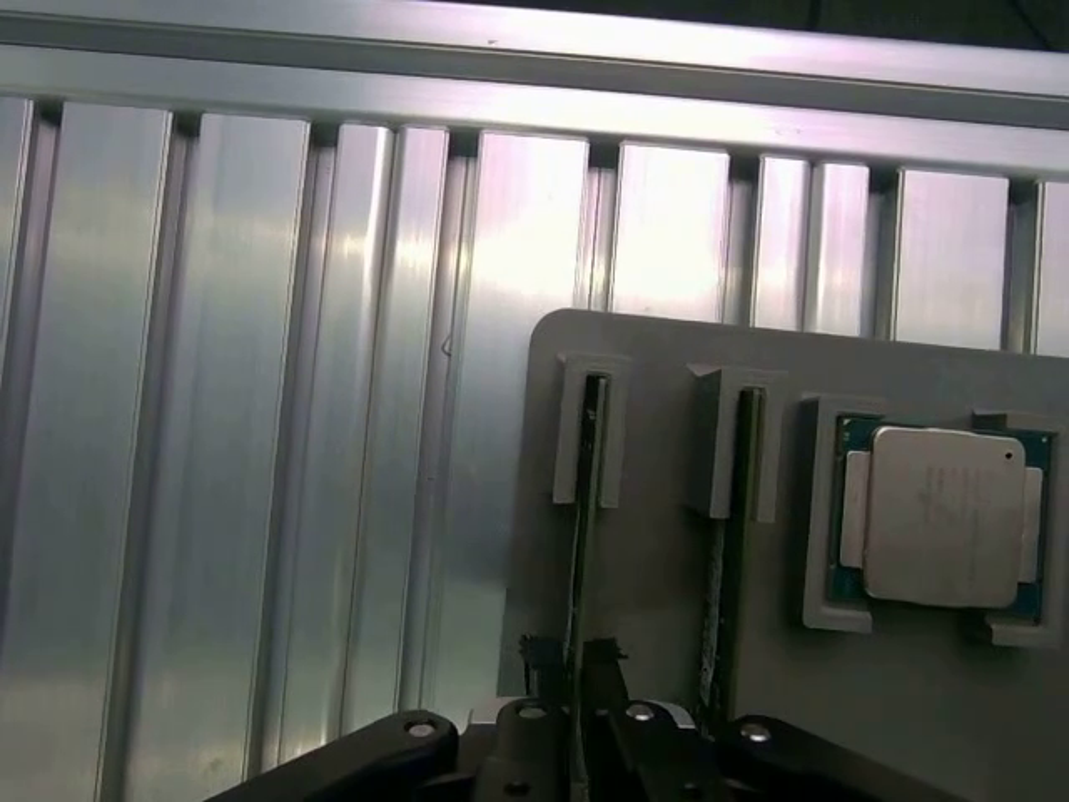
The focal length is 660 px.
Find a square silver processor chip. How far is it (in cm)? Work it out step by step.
Pixel: (944, 517)
Opposite edges: (939, 604), (952, 431)
Size in the image = sqrt((952 - 939)**2 + (604 - 431)**2) = 173 px
Real size ~ 4.2 cm
Distance from the camera = focal length * real size / size in the image = 660 * 4.2 / 173 = 16.0 cm
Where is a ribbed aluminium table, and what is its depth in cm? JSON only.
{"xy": [253, 420], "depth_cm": 18.3}
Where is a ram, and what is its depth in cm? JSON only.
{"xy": [583, 485], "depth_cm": 15.2}
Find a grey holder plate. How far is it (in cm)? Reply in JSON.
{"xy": [652, 670], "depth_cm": 17.0}
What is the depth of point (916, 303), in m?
0.182
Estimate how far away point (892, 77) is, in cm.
18.5
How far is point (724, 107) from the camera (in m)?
0.186
